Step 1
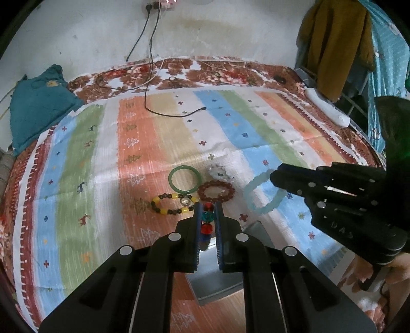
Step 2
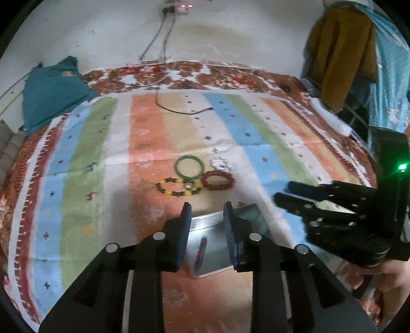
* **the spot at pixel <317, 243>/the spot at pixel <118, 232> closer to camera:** The spot at pixel <317, 243>
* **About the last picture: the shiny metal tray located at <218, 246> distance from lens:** 0.264 m
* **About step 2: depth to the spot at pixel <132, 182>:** 0.319 m
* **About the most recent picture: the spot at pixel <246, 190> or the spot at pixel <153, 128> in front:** The spot at pixel <246, 190>
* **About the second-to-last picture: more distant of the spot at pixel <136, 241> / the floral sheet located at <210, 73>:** The floral sheet located at <210, 73>
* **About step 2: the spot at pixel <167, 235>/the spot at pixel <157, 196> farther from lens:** The spot at pixel <157, 196>
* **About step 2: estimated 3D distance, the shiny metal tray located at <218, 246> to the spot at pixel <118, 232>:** 0.185 m
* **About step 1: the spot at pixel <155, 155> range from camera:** 0.378 m
